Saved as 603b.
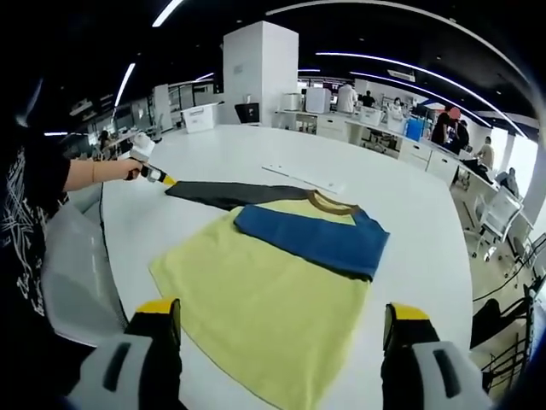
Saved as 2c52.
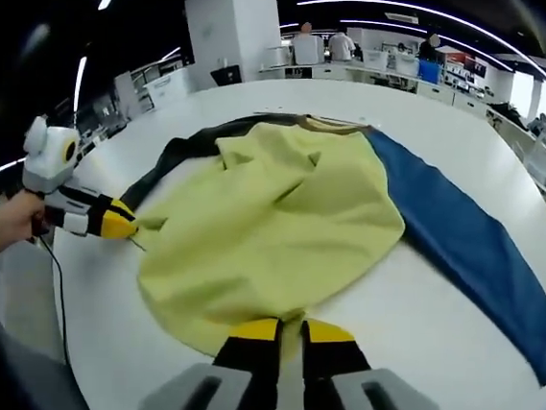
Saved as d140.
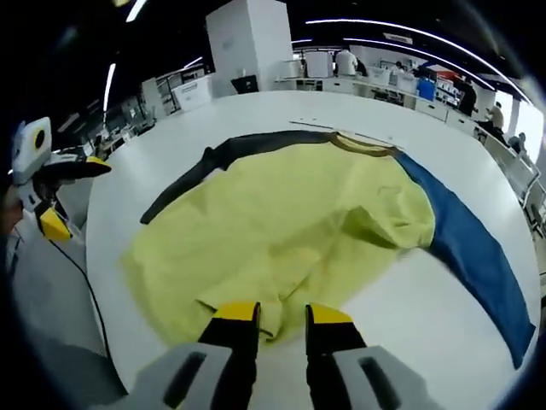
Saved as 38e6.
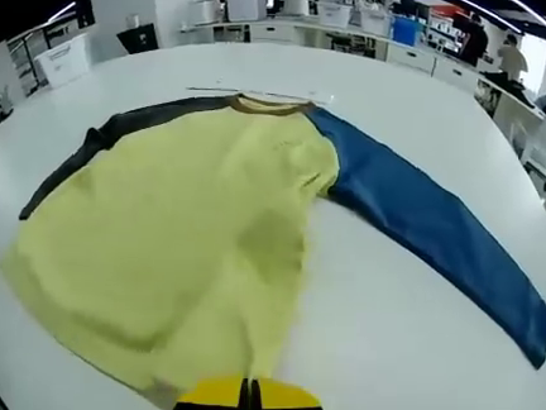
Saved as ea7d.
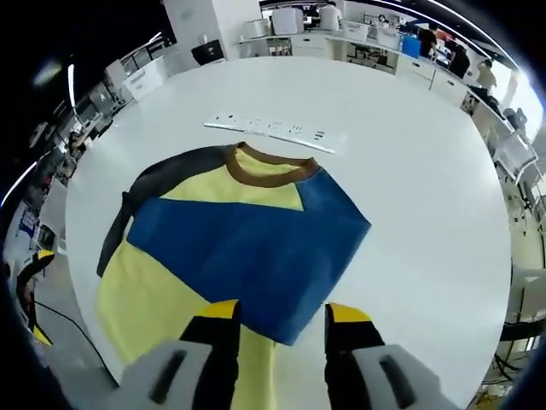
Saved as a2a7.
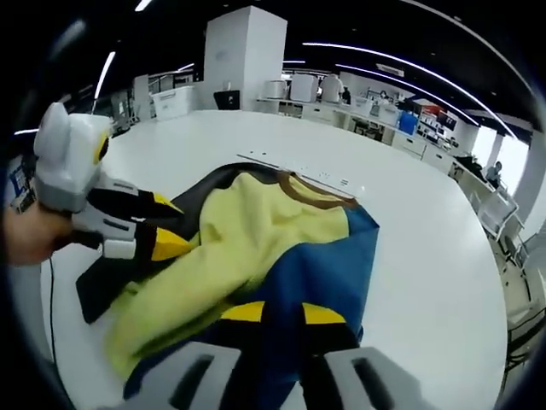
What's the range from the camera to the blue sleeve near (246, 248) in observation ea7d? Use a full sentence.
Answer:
The camera sees the blue sleeve near (246, 248) in observation ea7d at a depth of 19.5 centimeters.
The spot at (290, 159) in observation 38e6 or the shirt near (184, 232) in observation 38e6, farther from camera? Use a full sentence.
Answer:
Of the spot at (290, 159) in observation 38e6 and the shirt near (184, 232) in observation 38e6, the one sitting further away is the spot at (290, 159) in observation 38e6.
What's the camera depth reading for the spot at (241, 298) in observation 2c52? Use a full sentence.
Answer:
Along the camera's viewing axis, the spot at (241, 298) in observation 2c52 is 11.9 centimeters out.
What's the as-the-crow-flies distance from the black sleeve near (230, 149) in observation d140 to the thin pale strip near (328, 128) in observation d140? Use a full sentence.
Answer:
The direct distance between the black sleeve near (230, 149) in observation d140 and the thin pale strip near (328, 128) in observation d140 works out to 22.9 centimeters.
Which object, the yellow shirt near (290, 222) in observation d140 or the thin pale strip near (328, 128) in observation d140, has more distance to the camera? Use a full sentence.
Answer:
Comparing how far the yellow shirt near (290, 222) in observation d140 and the thin pale strip near (328, 128) in observation d140 are from the camera, the farther is the thin pale strip.
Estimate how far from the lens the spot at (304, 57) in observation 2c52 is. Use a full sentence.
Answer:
The spot at (304, 57) in observation 2c52 has a depth from the camera of 183.0 centimeters.
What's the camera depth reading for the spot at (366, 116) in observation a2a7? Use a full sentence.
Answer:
Looking through the camera, the spot at (366, 116) in observation a2a7 is about 164.8 centimeters away.
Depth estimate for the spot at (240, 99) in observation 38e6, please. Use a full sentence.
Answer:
The image puts the spot at (240, 99) in observation 38e6 at a depth of 42.8 centimeters.
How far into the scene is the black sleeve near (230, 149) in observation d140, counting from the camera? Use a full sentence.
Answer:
The camera depth at the black sleeve near (230, 149) in observation d140 is 29.1 centimeters.
